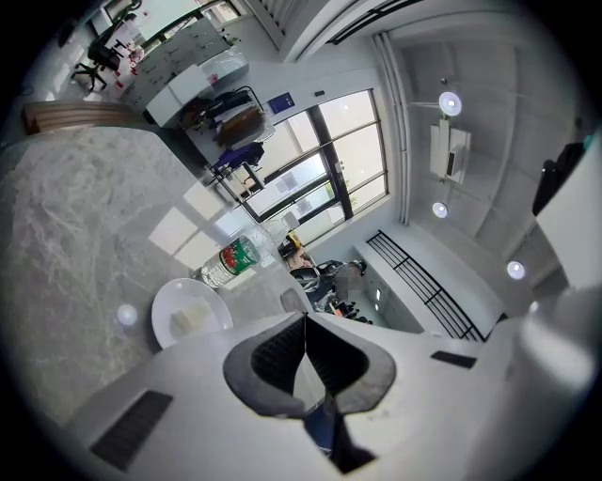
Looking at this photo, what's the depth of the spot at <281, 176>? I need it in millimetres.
3465 mm
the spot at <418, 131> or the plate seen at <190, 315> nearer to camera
the plate seen at <190, 315>
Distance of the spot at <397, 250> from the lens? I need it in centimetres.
486.2 cm
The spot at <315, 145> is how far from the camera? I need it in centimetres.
327.5 cm
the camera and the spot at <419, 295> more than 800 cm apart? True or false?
false
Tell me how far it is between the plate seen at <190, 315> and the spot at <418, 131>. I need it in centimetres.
576.8 cm
